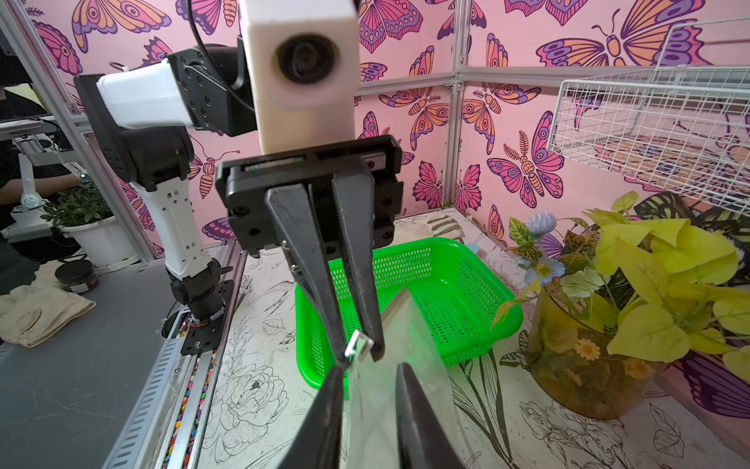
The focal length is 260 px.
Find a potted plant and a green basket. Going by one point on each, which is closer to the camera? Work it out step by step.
Potted plant: at (597, 298), depth ≈ 33.4 cm
Green basket: at (459, 294), depth ≈ 58.8 cm
Compare the depths: 33.4 < 58.8
Closer: potted plant
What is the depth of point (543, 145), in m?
0.59
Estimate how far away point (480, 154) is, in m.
0.81
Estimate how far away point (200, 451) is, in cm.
39.8
